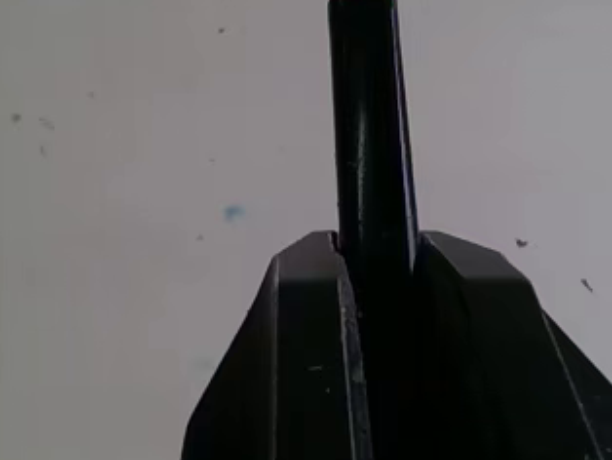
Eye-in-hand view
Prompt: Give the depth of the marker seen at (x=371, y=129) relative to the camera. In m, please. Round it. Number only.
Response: 0.10

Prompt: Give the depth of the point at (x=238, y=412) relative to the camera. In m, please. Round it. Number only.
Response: 0.06

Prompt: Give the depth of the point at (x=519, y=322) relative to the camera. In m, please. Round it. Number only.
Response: 0.07

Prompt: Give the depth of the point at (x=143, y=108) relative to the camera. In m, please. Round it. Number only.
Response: 0.20

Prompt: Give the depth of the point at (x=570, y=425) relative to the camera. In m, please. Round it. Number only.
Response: 0.06

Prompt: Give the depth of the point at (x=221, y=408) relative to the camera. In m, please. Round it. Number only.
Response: 0.07

